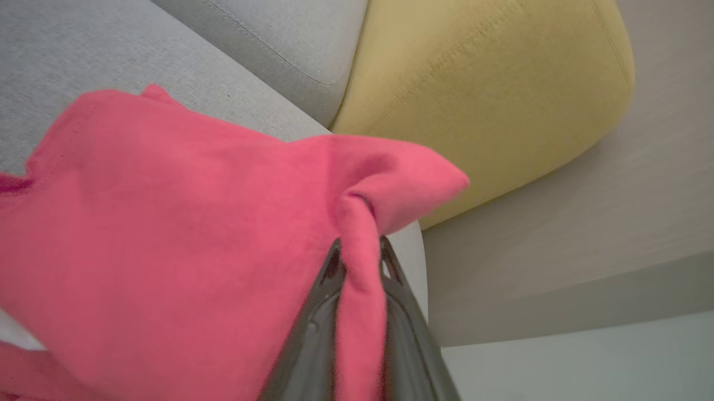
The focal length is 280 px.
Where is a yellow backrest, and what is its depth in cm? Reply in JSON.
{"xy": [479, 72], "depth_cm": 34.1}
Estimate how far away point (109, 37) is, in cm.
20.3
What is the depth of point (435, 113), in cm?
38.8
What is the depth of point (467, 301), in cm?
49.3
